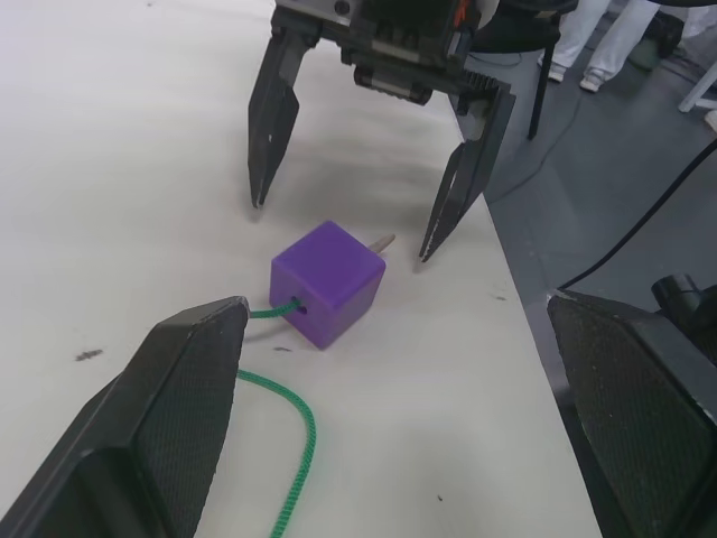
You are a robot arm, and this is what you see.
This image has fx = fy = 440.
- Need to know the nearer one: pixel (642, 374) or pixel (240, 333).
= pixel (642, 374)
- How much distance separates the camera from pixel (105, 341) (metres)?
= 0.145
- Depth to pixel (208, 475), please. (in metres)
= 0.076
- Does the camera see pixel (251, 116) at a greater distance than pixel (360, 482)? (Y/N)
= Y.
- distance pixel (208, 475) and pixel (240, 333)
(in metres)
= 0.032
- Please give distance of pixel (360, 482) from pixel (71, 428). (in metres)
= 0.092
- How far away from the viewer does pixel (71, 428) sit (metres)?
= 0.061
